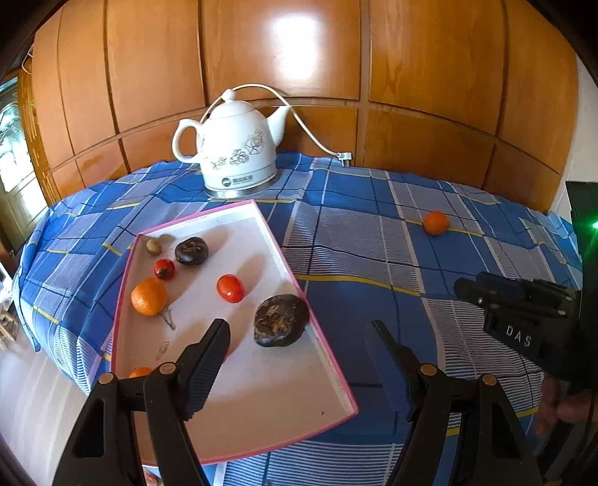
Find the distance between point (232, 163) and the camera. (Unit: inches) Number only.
13.9
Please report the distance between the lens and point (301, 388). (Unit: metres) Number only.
0.161
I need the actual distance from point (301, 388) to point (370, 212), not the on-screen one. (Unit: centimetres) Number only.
28.6
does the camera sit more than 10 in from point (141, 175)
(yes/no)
Yes.
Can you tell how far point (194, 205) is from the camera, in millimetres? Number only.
388
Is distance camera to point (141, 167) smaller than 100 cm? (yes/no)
Yes.
